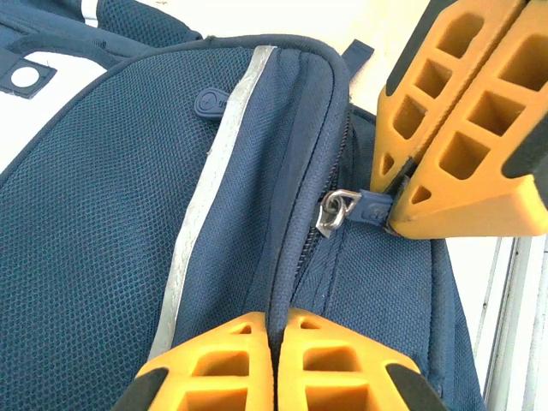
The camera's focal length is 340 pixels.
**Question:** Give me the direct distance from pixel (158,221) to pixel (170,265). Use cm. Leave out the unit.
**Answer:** 1.7

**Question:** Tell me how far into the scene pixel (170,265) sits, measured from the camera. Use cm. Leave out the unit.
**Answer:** 11.1

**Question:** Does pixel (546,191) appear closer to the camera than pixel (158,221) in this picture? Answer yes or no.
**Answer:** Yes.

